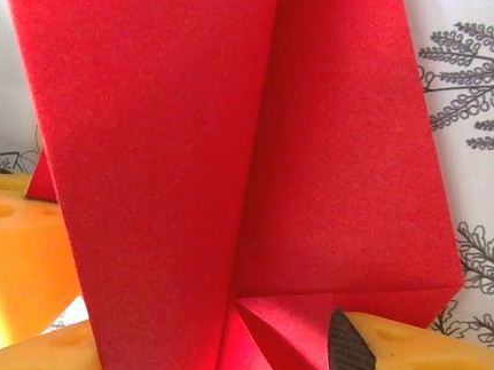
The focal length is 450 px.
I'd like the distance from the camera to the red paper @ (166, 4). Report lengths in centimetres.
6.5cm, roughly.
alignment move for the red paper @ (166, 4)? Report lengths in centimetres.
The offset is 1.0cm left and 6.5cm up.
